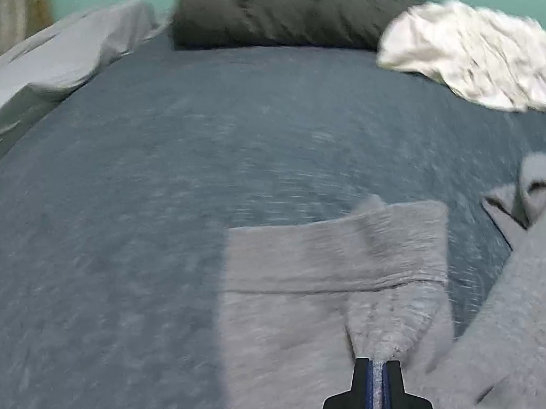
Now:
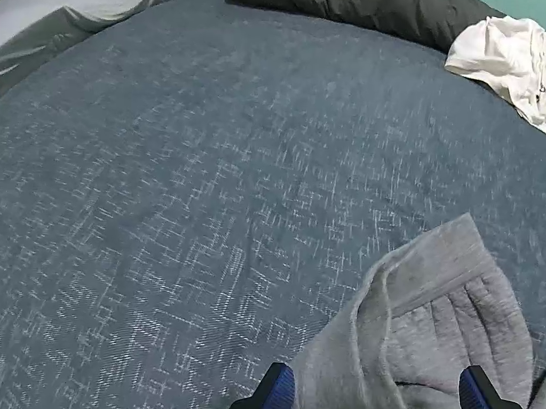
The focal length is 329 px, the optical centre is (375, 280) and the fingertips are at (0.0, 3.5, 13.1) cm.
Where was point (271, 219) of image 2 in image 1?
[219, 227]
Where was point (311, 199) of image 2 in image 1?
[250, 206]
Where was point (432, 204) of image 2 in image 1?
[354, 189]
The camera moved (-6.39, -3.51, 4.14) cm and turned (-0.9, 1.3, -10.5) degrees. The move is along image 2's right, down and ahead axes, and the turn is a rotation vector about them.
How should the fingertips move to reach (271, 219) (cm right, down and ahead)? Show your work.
Same point in image 1: (219, 227)
Lens distortion: too large to triangulate
Estimated depth ~ 23.3 cm
Right of the camera ~ -7.8 cm
Down from the camera ~ -4.5 cm
Offset = (right, down, depth) - fingertips = (-7.8, -4.5, 23.3) - (0.0, 3.5, 13.1) = (-7.8, -8.0, 10.2) cm
Between the fingers? no
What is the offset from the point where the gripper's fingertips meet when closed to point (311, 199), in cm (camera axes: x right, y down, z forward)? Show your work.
Same point in image 1: (250, 206)
Lens distortion: too large to triangulate
Estimated depth ~ 25.7 cm
Right of the camera ~ -5.2 cm
Down from the camera ~ -6.6 cm
Offset = (right, down, depth) - fingertips = (-5.2, -6.6, 25.7) - (0.0, 3.5, 13.1) = (-5.2, -10.1, 12.6) cm
Between the fingers? no
